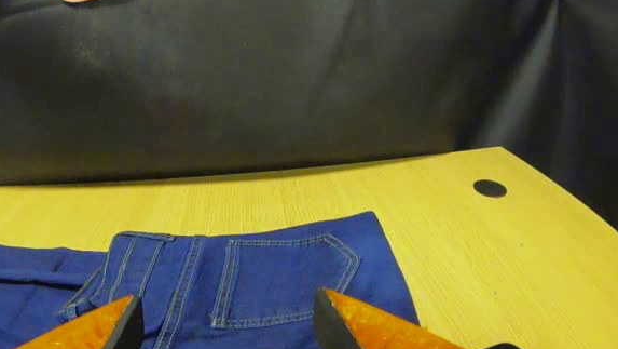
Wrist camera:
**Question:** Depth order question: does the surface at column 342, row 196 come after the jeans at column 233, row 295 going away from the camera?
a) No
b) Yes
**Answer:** b) Yes

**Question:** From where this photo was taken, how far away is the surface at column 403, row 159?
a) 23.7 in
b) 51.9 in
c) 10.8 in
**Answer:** a) 23.7 in

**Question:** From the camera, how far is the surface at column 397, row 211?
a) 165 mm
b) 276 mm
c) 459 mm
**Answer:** c) 459 mm

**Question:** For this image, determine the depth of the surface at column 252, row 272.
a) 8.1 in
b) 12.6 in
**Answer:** b) 12.6 in

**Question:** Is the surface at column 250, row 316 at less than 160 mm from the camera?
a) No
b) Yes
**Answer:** a) No

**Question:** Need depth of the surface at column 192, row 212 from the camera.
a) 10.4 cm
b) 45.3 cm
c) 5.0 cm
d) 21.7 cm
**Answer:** b) 45.3 cm

